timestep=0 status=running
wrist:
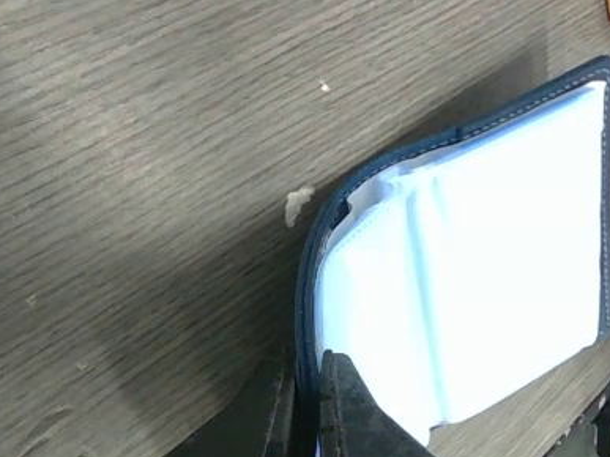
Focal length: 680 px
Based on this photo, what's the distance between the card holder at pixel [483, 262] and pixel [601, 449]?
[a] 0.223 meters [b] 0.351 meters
a
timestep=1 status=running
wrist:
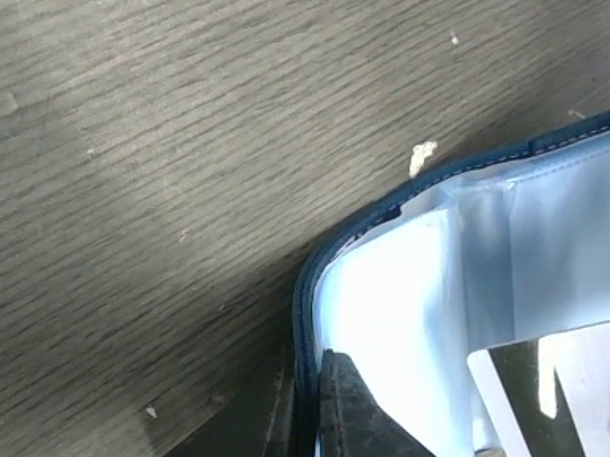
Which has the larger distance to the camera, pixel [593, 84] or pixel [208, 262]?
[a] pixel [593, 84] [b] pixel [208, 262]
a
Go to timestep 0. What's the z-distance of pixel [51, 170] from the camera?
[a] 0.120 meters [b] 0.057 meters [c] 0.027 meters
a
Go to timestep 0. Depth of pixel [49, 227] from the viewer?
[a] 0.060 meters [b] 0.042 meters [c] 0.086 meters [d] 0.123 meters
d
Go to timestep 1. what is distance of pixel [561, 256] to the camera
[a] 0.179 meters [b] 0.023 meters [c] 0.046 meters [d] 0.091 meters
a
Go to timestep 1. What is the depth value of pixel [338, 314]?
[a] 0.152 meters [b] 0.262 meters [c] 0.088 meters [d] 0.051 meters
a
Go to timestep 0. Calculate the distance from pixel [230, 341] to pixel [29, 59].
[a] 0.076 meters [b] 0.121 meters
a
